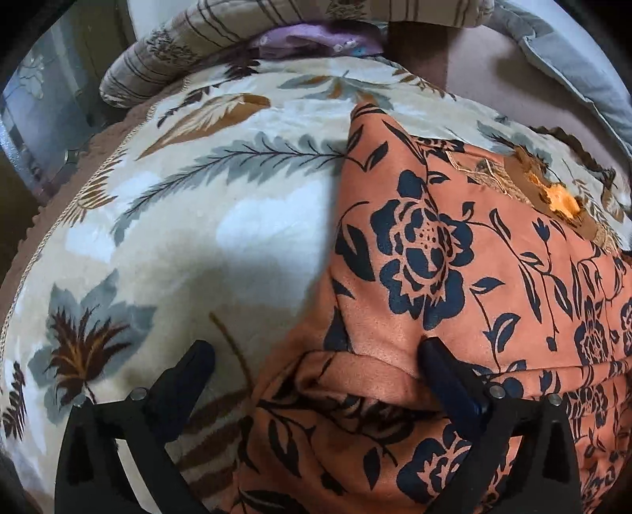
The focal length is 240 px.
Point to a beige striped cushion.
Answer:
(173, 51)

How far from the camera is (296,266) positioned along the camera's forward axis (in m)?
0.133

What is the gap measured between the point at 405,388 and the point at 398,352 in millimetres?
15

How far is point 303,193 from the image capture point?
0.528ft

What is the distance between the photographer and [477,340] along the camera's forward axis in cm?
9.2

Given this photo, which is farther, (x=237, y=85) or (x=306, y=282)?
(x=237, y=85)

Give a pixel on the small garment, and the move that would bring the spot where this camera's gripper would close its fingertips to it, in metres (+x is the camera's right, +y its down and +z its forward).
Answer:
(454, 276), offset (0.068, -0.032, -0.025)

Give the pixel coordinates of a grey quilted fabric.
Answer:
[584, 67]

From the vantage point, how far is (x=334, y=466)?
0.071m

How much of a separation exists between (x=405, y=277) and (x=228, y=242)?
0.103 meters

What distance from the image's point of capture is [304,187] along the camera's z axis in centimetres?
16.4

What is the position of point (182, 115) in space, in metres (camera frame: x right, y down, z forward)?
(-0.187, -0.221, 0.251)

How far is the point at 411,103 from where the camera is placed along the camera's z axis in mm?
244

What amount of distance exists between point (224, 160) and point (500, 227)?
216 mm

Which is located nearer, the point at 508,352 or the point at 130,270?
the point at 508,352

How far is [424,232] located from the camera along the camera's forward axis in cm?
10.5

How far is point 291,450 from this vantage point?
74mm

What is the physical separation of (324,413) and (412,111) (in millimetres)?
318

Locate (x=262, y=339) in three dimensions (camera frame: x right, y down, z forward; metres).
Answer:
(-0.026, 0.033, 0.114)

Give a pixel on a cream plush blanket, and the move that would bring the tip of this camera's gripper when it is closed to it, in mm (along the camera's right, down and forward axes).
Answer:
(197,245), offset (-74, -51, 9)

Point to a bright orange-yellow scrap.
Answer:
[560,201]

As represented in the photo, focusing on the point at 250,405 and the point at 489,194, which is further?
the point at 489,194
